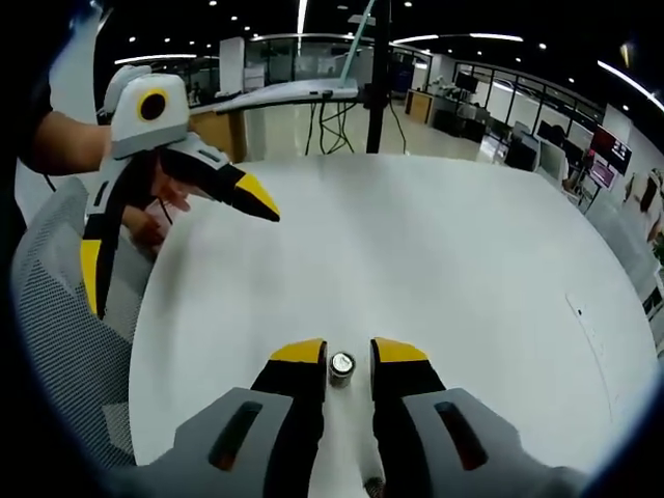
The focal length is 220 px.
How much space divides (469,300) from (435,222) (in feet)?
0.442

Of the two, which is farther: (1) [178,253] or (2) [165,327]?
(1) [178,253]

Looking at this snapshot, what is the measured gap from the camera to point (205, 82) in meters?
3.316

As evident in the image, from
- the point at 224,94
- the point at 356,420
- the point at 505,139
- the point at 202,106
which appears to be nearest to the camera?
the point at 356,420

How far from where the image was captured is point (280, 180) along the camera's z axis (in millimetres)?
368

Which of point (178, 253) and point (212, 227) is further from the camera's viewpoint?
point (212, 227)

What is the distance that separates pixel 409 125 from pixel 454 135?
3.492 feet

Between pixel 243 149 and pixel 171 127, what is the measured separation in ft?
7.299

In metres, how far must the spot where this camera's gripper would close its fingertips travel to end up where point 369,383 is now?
0.054

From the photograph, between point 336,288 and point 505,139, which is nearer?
point 336,288

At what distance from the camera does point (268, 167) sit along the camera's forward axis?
1.341 ft

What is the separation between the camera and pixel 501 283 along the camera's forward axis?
0.222m

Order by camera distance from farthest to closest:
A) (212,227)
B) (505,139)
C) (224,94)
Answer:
1. (505,139)
2. (224,94)
3. (212,227)

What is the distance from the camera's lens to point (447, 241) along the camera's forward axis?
27.4 centimetres

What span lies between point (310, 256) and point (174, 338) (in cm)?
17.3

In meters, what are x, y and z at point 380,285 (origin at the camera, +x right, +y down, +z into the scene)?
(0.040, 0.040, 0.218)

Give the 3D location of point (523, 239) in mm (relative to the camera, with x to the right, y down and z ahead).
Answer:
(327, -12, 293)

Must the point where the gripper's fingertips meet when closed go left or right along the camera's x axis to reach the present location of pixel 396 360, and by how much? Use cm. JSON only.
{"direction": "right", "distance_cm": 2.0}

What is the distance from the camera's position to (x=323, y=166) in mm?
413

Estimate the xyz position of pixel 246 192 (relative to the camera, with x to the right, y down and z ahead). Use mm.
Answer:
(-77, -44, 165)

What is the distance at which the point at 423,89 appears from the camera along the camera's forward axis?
4.091 m

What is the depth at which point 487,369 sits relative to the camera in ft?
0.482

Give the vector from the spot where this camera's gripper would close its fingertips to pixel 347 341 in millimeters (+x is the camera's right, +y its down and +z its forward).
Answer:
(2, 19, 48)

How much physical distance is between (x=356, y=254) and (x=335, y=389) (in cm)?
14.7

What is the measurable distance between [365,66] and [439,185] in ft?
17.379

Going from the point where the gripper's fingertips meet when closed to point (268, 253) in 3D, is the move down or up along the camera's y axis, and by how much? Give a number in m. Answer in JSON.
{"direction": "up", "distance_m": 0.053}

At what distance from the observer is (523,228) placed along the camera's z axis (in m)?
0.317
